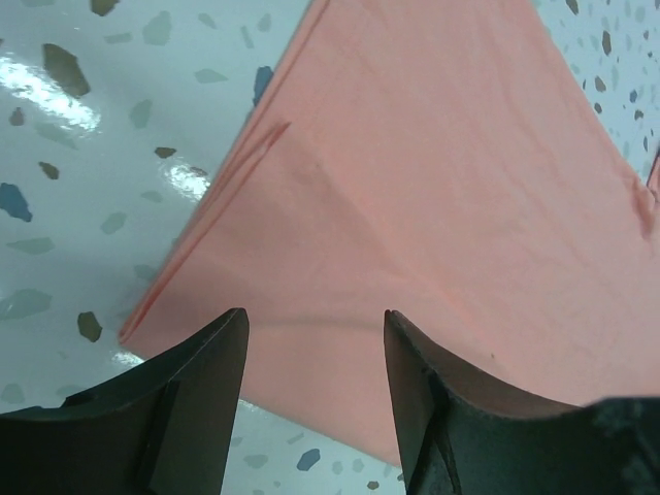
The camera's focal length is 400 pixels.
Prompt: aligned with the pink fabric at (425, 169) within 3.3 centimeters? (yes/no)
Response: no

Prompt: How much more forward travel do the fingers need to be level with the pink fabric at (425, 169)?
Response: 13.4 centimeters

